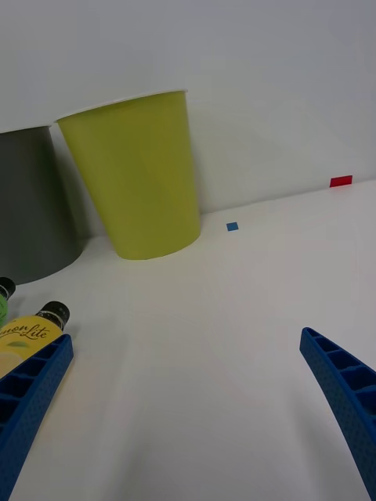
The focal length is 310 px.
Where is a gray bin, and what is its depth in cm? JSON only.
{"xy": [37, 227], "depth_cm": 49.0}
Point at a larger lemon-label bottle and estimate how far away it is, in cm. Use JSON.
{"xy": [19, 340], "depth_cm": 25.3}
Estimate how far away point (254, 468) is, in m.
0.182
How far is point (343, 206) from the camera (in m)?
0.522
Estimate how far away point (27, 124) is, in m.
0.566
